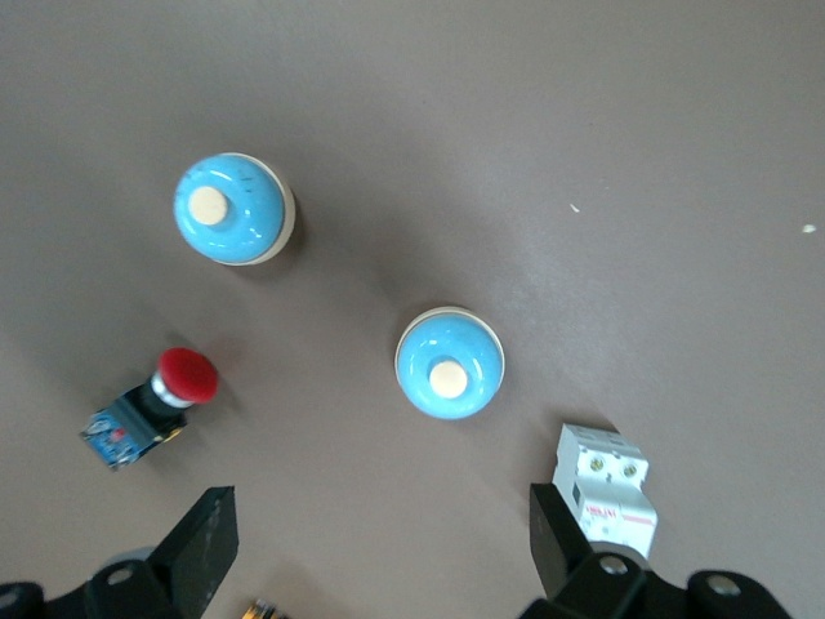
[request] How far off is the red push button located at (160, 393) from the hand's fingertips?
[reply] Roughly 18.1 cm.
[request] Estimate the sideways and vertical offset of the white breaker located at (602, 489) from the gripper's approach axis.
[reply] Shift 10.6 cm to the right and 4.0 cm down.
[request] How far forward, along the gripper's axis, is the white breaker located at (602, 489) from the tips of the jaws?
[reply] Roughly 8.2 cm.
